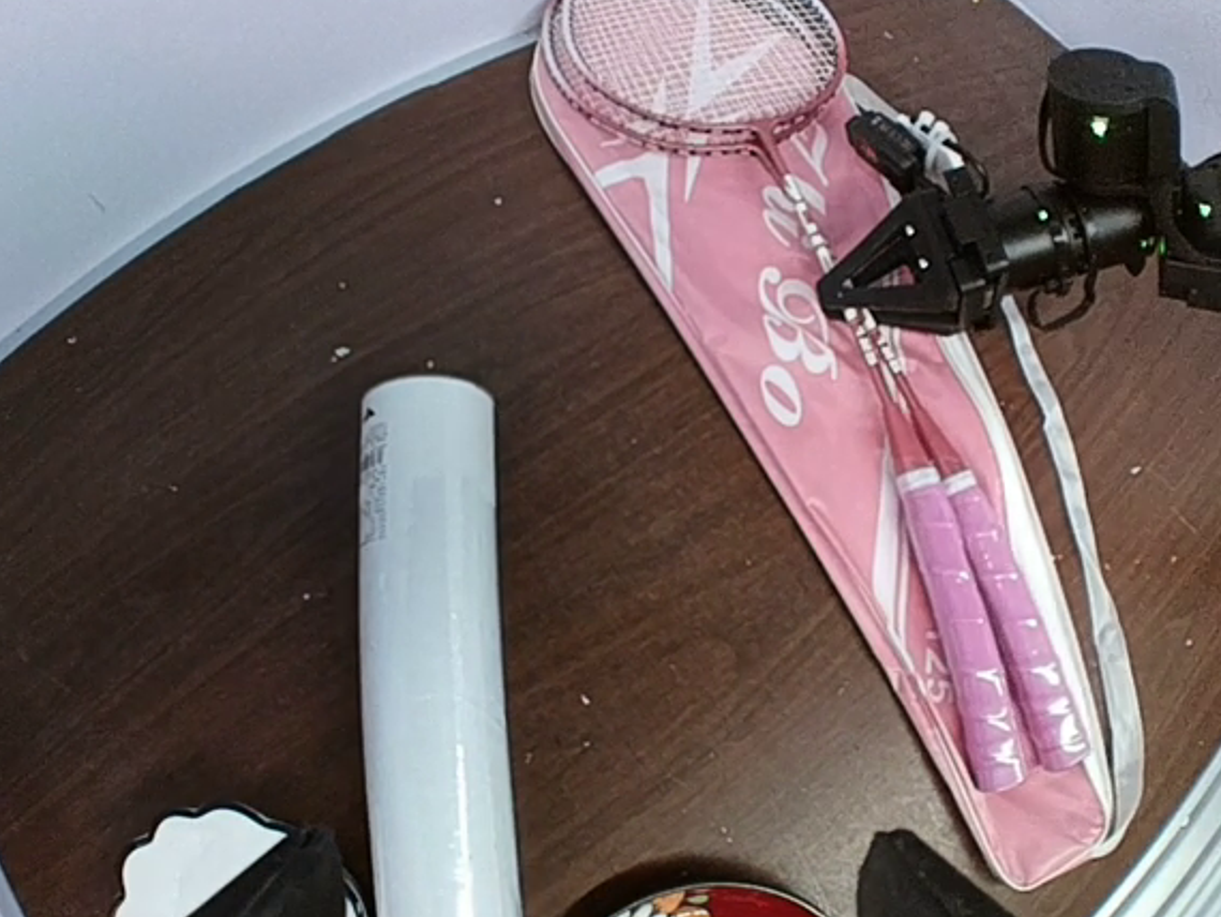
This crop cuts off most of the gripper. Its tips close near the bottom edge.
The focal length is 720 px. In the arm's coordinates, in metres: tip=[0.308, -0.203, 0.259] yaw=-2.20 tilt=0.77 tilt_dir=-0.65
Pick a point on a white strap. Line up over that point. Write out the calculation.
White strap: at (1106, 633)
Spot straight below the gripper: (591, 789)
Offset right in the picture ≈ 0.307 m
Offset up in the picture ≈ 0.066 m
Picture right, in the arm's axes = (cos(yaw), sin(yaw)) = (cos(-2.20), sin(-2.20)) = (-0.589, -0.808)
Picture up, in the arm's axes = (-sin(yaw), cos(yaw)) = (0.808, -0.589)
Move = offset right × picture right + offset up × picture up = 0.307 × (-0.589, -0.808) + 0.066 × (0.808, -0.589) = (-0.127, -0.287) m
Target = tip + move = (0.308, -0.203) + (-0.127, -0.287) = (0.181, -0.490) m
Length of the move = √((-0.127)² + (-0.287)²) = 0.314 m
Lined up to begin with (within 0.02 m)? 0.314 ≥ 0.02, so no
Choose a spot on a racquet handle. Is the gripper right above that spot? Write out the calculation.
Racquet handle: at (930, 519)
Spot straight below the gripper: (591, 789)
Offset right in the picture ≈ 0.183 m
Offset up in the picture ≈ 0.133 m
Picture right, in the arm's axes = (cos(yaw), sin(yaw)) = (cos(-2.20), sin(-2.20)) = (-0.589, -0.808)
Picture up, in the arm's axes = (-sin(yaw), cos(yaw)) = (0.808, -0.589)
Move = offset right × picture right + offset up × picture up = 0.183 × (-0.589, -0.808) + 0.133 × (0.808, -0.589) = (0.000, -0.226) m
Target = tip + move = (0.308, -0.203) + (0.000, -0.226) = (0.308, -0.429) m
Length of the move = √(0.000² + (-0.226)²) = 0.226 m
Lined up (within 0.02 m)? 0.226 ≥ 0.02, so no
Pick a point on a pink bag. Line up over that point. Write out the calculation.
Pink bag: at (707, 226)
Spot straight below the gripper: (591, 789)
Offset right in the picture ≈ 0.070 m
Offset up in the picture ≈ 0.323 m
Picture right, in the arm's axes = (cos(yaw), sin(yaw)) = (cos(-2.20), sin(-2.20)) = (-0.589, -0.808)
Picture up, in the arm's axes = (-sin(yaw), cos(yaw)) = (0.808, -0.589)
Move = offset right × picture right + offset up × picture up = 0.070 × (-0.589, -0.808) + 0.323 × (0.808, -0.589) = (0.220, -0.247) m
Target = tip + move = (0.308, -0.203) + (0.220, -0.247) = (0.528, -0.450) m
Length of the move = √(0.220² + (-0.247)²) = 0.331 m
Lined up to begin with (within 0.02 m)? 0.331 ≥ 0.02, so no
